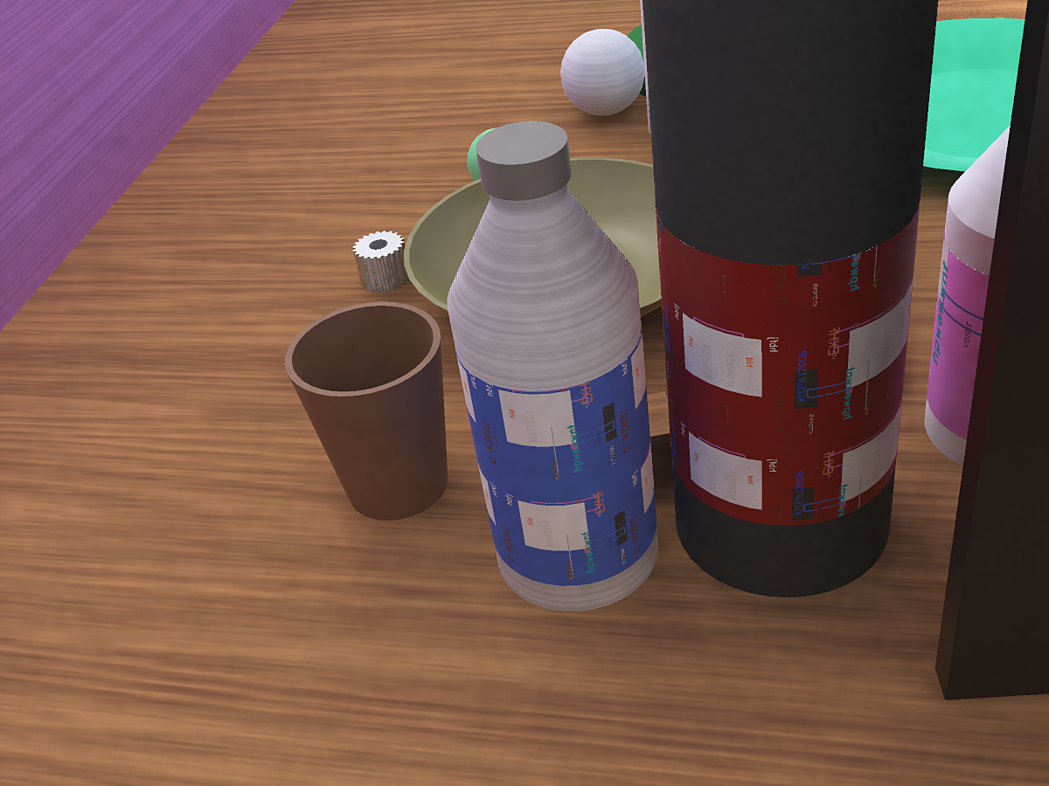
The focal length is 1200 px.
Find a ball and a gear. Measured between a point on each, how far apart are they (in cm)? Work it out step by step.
Ball: at (602, 72), depth ≈ 78.2 cm
Gear: at (381, 261), depth ≈ 66.8 cm
Gap across the image ≈ 18.9 cm
Depth gap = 78.2 - 66.8 = 11.4 cm
Straight-line distance = sqrt(gap across the image^2 + depth gap^2) = sqrt(18.9^2 + 11.4^2) = 22.1 cm
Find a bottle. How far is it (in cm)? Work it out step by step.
Location: (554, 381)
Edge pixels: (461, 373), (644, 358)
Size in the image = sqrt((644 - 461)^2 + (373 - 358)^2) = 184 px
True size ≈ 6.5 cm
Distance from the camera = focal length * true size / size in the image = 1200 * 6.5 / 184 = 42.4 cm
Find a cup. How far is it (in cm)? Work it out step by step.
Location: (381, 422)
Edge pixels: (360, 303), (371, 518)
Size in the image = sqrt((371 - 360)^2 + (518 - 303)^2) = 215 px
True size ≈ 9.5 cm
Distance from the camera = focal length * true size / size in the image = 1200 * 9.5 / 215 = 53.0 cm
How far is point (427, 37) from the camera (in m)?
0.973
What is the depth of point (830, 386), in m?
0.406
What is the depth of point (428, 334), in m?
0.514
